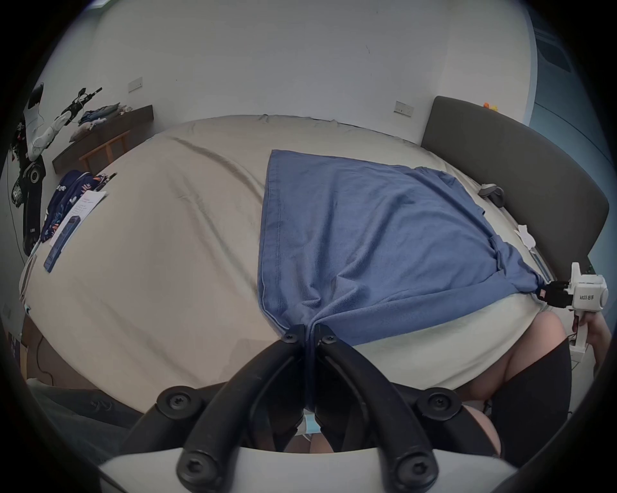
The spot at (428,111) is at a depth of 102.2 centimeters.
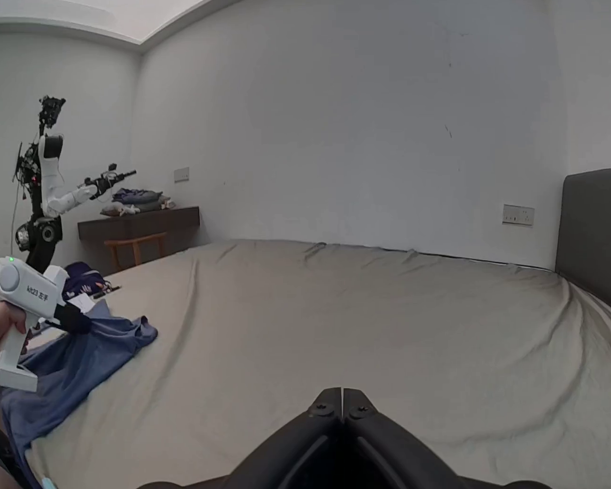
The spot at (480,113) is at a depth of 106.8 centimeters.
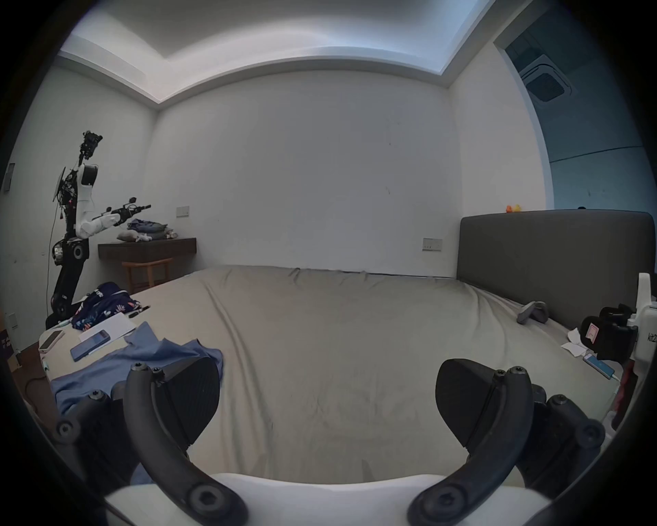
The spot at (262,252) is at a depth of 147.2 centimeters.
